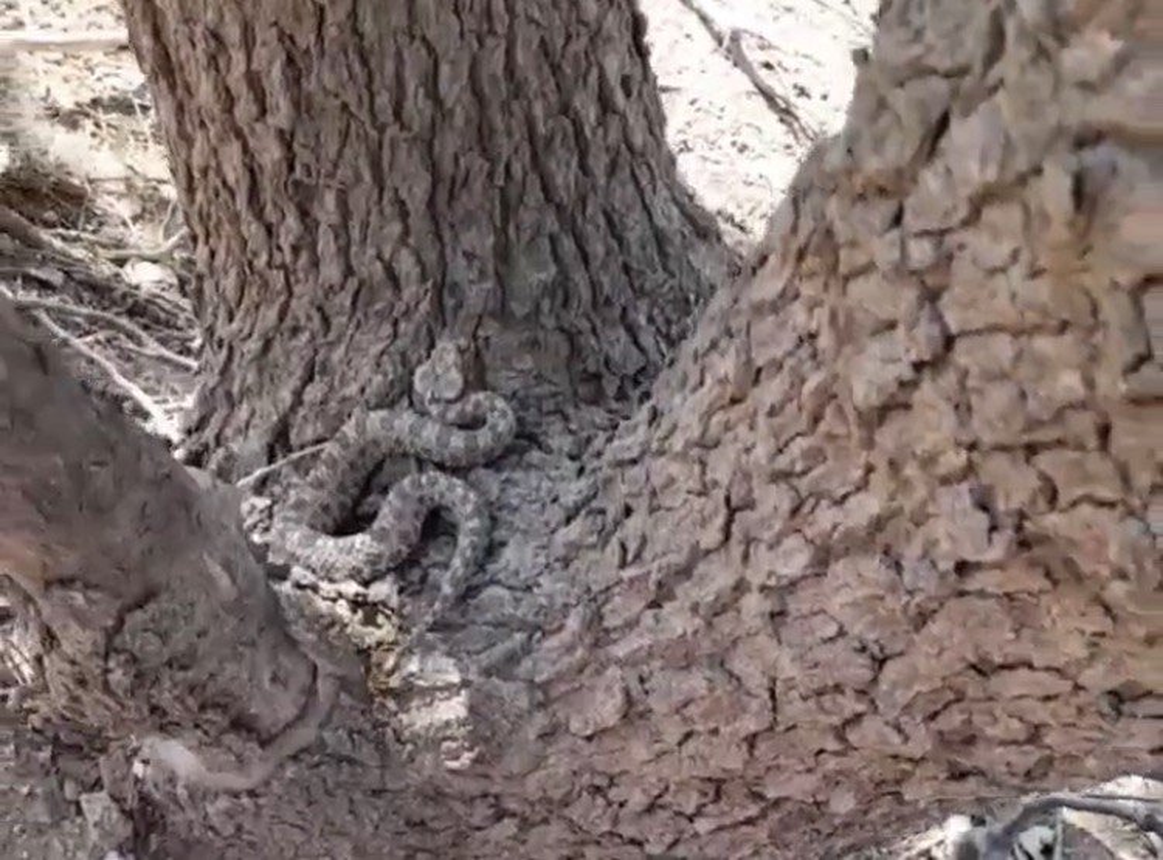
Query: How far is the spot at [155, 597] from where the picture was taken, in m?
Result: Roughly 1.413 m.
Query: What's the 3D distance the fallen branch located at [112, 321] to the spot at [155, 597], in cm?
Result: Straight line: 72.9 cm.
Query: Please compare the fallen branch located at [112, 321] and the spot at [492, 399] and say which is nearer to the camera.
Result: The nearer one is the spot at [492, 399].
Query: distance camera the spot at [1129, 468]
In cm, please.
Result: The depth is 113.8 cm.
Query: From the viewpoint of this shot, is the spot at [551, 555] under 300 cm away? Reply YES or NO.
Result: YES
